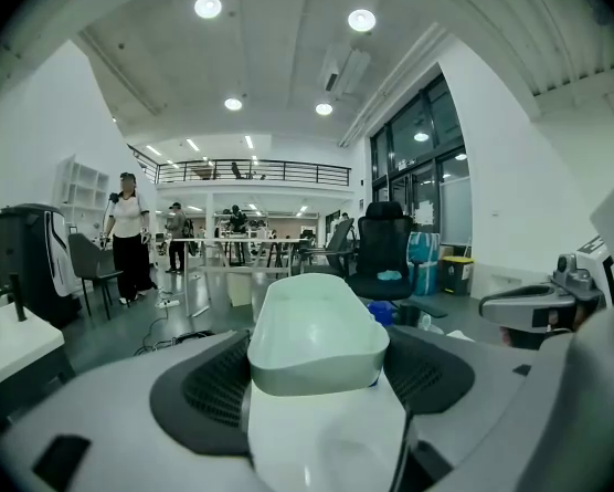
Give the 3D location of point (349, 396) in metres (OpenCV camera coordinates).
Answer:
(0.077, 0.282, 0.242)

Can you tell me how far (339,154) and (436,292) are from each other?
6.016 meters

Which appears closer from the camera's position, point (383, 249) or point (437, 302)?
point (383, 249)

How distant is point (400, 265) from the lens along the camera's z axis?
4.217 feet

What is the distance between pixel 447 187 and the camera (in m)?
2.531

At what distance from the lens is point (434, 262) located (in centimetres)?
196.0

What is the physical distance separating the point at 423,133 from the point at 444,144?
894 mm

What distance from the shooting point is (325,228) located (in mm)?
7163

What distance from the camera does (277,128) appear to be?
5.493 metres

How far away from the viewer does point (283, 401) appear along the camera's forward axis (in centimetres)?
22.8

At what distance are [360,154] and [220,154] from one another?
220.79 inches

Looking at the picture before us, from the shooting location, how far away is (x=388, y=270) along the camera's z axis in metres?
1.261

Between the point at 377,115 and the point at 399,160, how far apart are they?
1597 mm

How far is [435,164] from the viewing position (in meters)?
2.633

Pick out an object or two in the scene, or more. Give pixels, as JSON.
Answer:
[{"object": "dish", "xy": [315, 323]}]

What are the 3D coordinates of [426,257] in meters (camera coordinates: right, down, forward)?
(1.632, 0.146, 1.967)

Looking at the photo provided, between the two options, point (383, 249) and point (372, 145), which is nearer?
point (383, 249)
